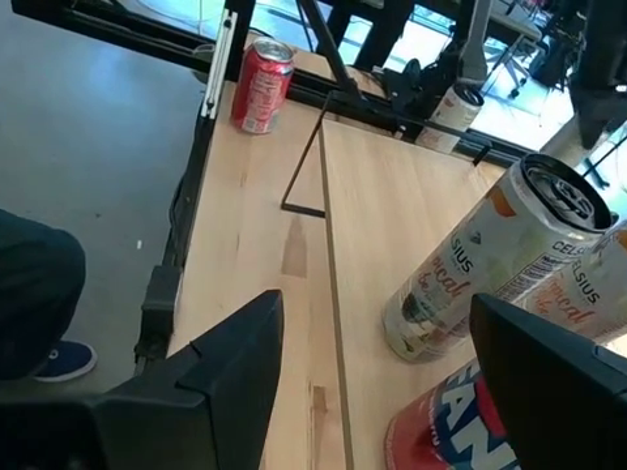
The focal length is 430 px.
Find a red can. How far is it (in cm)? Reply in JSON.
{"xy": [269, 56], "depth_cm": 53.6}
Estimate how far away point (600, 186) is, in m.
3.186
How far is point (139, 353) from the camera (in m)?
0.370
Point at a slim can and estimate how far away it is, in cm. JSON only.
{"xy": [540, 219], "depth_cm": 19.8}
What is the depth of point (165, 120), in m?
1.803
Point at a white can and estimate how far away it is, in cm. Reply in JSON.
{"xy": [459, 109], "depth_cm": 62.1}
